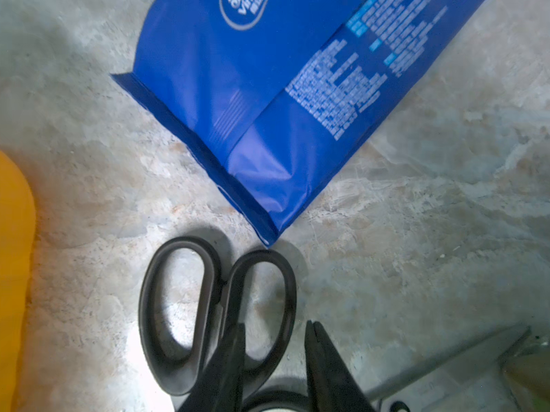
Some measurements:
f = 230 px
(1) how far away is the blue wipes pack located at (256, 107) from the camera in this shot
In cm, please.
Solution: approx. 9.4 cm
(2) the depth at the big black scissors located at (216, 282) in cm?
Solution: approx. 10.8 cm
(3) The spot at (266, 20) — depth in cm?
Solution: approx. 9.1 cm
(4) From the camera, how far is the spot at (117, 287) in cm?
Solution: approx. 10.6 cm
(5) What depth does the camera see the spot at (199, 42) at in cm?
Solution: approx. 9.0 cm
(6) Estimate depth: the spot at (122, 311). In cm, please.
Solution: approx. 10.6 cm
